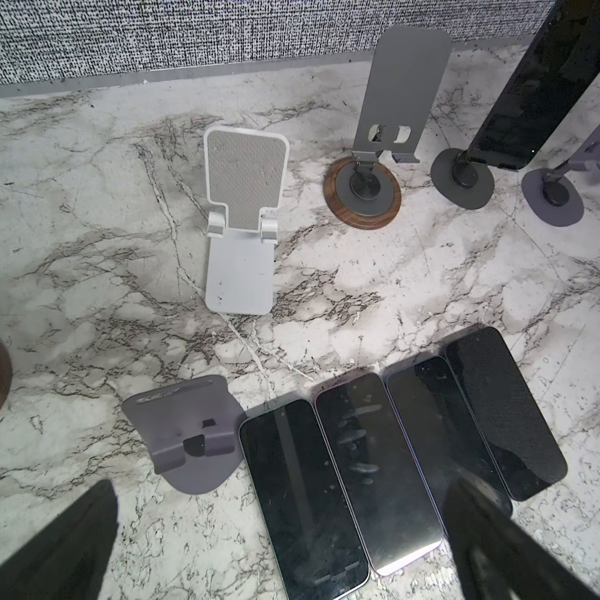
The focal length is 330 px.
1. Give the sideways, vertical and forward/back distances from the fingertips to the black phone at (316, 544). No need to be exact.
32 millimetres right / 197 millimetres down / 103 millimetres forward
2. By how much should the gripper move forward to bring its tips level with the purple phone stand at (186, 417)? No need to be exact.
109 millimetres
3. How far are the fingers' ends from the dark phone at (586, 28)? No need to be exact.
415 millimetres
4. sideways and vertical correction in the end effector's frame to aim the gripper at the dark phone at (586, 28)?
259 millimetres right / 158 millimetres up
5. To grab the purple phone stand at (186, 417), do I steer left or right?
Left
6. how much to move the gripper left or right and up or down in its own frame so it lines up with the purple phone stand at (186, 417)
60 millimetres left / 74 millimetres down
